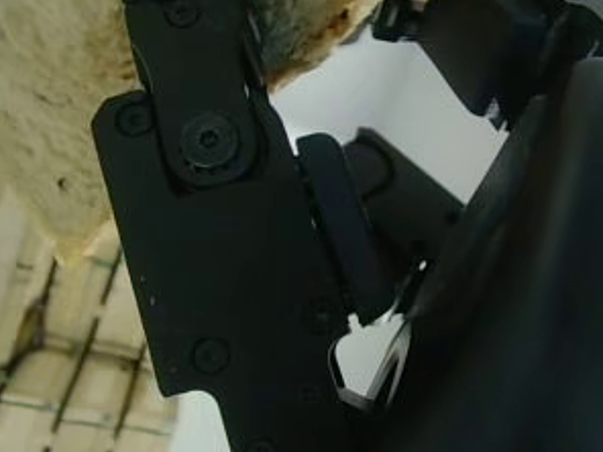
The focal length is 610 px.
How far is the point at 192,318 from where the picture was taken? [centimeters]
7.7 cm
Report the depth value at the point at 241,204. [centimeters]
7.7 cm
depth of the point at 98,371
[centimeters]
318.0 cm
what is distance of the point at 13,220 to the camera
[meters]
2.793 m
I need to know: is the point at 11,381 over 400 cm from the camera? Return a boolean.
False
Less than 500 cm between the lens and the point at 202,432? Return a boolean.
True
